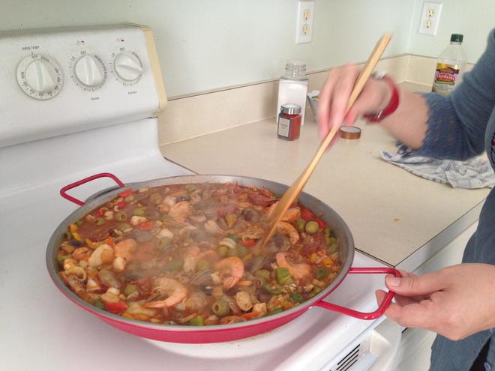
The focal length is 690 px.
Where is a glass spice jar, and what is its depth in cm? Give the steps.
Pixel: (289, 121)
Edges: (287, 139), (290, 103)
Size in pixels = √((290 − 287)² + (139 − 103)²) = 36 px
Actual size ≈ 7.7 cm
Depth = focal length × actual size / size in pixels = 690 × 7.7 / 36 = 147.6 cm
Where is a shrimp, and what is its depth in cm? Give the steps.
Pixel: (168, 291)
Edges: (143, 306), (183, 285)
Size in pixels = √((183 − 143)² + (306 − 285)²) = 45 px
Actual size ≈ 6.1 cm
Depth = focal length × actual size / size in pixels = 690 × 6.1 / 45 = 93.5 cm
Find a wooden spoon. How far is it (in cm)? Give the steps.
Pixel: (327, 140)
Edges: (261, 245), (390, 34)
Size in pixels = √((390 − 261)² + (245 − 34)²) = 247 px
Actual size ≈ 35.3 cm
Depth = focal length × actual size / size in pixels = 690 × 35.3 / 247 = 98.6 cm
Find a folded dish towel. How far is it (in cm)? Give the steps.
Pixel: (445, 169)
Edges: (380, 154), (494, 179)
Size in pixels = √((494 − 380)² + (179 − 154)²) = 117 px
Actual size ≈ 22.7 cm
Depth = focal length × actual size / size in pixels = 690 × 22.7 / 117 = 133.9 cm
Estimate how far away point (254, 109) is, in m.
1.575
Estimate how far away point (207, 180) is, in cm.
113.9
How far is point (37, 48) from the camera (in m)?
1.069
